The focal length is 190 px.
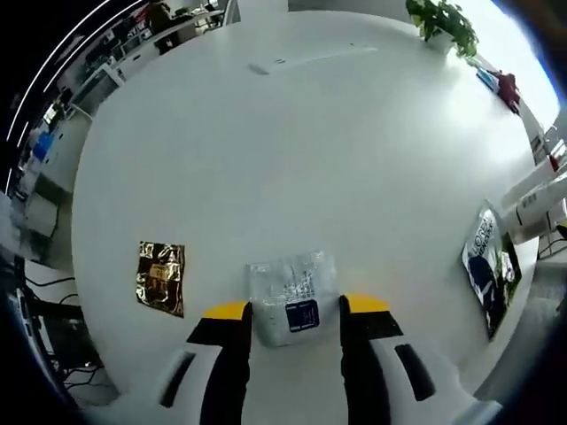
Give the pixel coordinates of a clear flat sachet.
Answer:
(291, 297)

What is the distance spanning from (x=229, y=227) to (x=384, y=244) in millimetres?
126

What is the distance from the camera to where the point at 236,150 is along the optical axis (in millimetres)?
174

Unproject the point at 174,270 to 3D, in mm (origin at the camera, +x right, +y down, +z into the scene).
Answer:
(-98, 51, 137)

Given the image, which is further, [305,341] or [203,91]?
[203,91]

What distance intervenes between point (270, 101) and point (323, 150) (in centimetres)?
9.8

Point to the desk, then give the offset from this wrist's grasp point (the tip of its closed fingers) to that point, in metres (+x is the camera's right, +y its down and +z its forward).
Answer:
(292, 159), offset (0.007, -0.098, 0.041)

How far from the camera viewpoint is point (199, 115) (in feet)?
0.662

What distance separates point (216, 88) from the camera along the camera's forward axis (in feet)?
0.732

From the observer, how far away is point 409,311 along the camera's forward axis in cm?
11.3

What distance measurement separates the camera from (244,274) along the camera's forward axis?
134 millimetres

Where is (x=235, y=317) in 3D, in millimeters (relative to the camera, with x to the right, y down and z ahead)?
(-27, 54, 84)

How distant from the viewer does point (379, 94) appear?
19.8 centimetres

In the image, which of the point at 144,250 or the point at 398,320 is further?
the point at 144,250

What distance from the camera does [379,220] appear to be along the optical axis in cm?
14.1

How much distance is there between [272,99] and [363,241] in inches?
7.43

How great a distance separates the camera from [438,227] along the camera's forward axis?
13.3 cm

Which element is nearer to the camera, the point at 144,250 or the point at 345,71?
the point at 144,250

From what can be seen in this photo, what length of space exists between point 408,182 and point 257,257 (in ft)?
0.499
